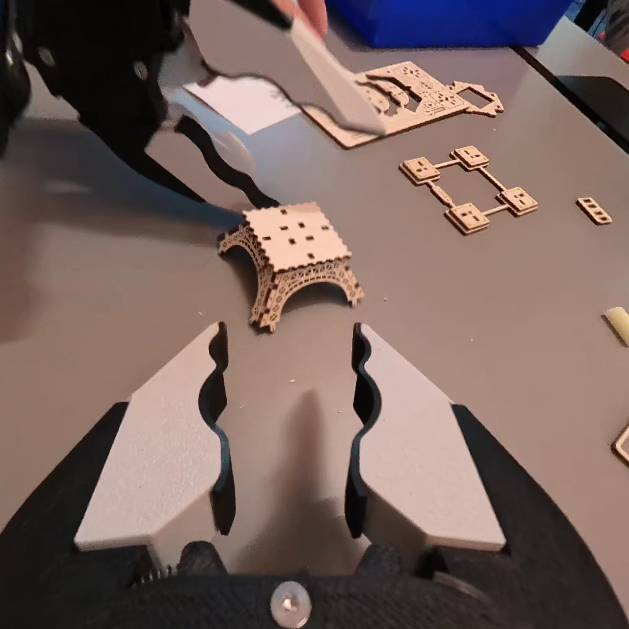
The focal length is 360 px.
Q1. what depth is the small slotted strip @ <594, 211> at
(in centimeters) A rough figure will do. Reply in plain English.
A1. The small slotted strip @ <594, 211> has a depth from the camera of 33 centimeters.

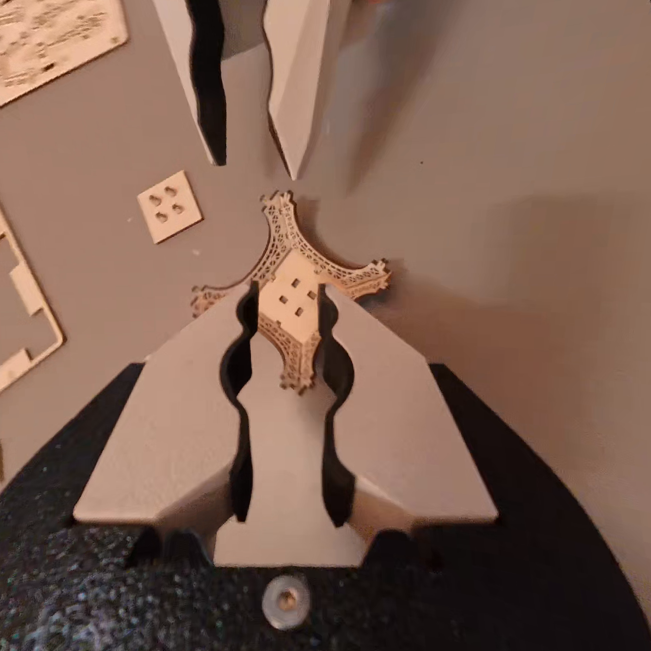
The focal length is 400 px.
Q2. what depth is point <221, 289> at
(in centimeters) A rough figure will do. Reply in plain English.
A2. Point <221, 289> has a depth from the camera of 22 centimeters.

